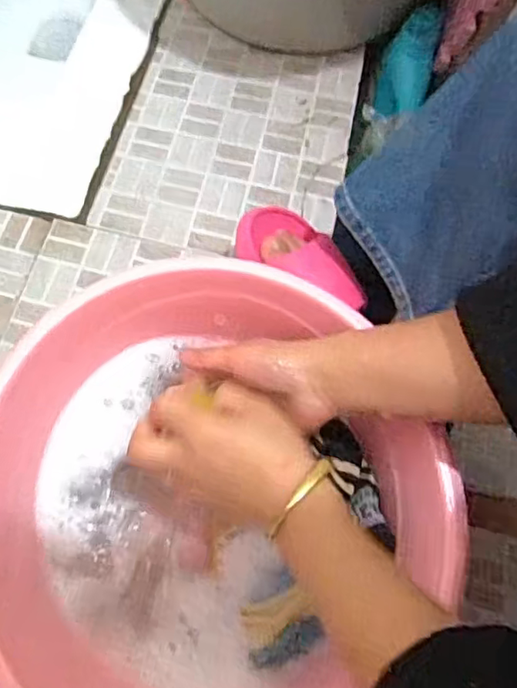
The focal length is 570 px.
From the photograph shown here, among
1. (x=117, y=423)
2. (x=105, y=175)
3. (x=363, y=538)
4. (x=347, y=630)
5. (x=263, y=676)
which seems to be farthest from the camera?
(x=105, y=175)

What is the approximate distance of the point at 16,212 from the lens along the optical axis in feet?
1.934

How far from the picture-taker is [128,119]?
2.120ft

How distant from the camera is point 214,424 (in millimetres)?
397

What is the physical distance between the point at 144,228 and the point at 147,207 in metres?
0.028

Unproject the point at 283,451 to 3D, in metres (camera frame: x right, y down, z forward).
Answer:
(0.013, 0.065, 0.394)

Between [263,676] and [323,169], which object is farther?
[323,169]

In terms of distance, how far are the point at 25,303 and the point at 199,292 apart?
20.4 cm

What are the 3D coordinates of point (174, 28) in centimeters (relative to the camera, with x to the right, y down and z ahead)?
(-10.9, -41.7, 68.9)

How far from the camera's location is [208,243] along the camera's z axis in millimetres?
610

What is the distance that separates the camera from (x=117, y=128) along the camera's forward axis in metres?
0.641

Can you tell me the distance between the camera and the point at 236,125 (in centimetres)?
66.1

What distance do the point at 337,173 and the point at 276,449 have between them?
1.244 ft

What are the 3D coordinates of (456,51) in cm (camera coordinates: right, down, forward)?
(22.5, -33.6, 64.4)

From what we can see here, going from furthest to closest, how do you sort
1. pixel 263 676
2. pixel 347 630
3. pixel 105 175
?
1. pixel 105 175
2. pixel 263 676
3. pixel 347 630

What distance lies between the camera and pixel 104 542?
500 millimetres

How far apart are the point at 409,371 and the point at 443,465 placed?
82mm

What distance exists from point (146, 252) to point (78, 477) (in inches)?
9.21

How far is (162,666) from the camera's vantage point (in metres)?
0.476

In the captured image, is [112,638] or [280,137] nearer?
[112,638]

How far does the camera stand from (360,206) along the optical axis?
483mm

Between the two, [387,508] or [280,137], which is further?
[280,137]

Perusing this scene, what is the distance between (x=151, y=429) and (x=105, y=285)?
4.73 inches
